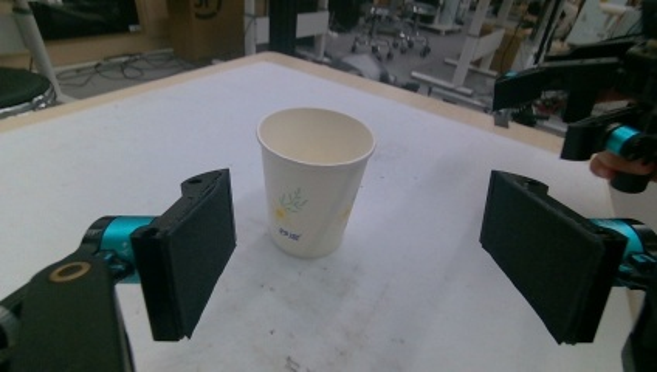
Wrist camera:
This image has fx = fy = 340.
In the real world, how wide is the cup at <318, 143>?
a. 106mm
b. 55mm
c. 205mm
b.
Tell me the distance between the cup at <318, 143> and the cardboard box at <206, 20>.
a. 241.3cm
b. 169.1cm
a.
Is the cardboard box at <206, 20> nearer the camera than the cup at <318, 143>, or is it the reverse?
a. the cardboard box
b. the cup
b.
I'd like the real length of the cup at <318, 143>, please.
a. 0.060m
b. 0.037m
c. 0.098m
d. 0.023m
c.
